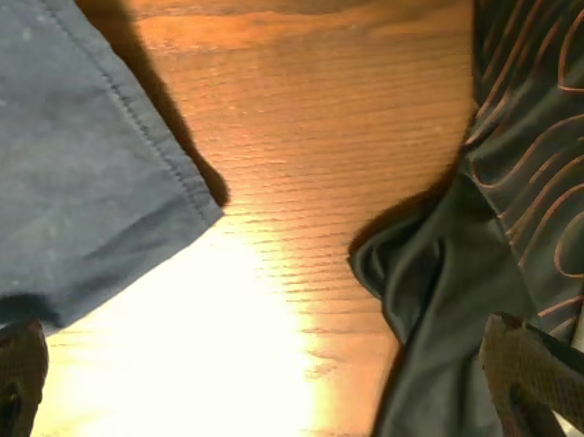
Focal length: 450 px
distance, fingertips to the cloth at (15, 186):
20.7 cm
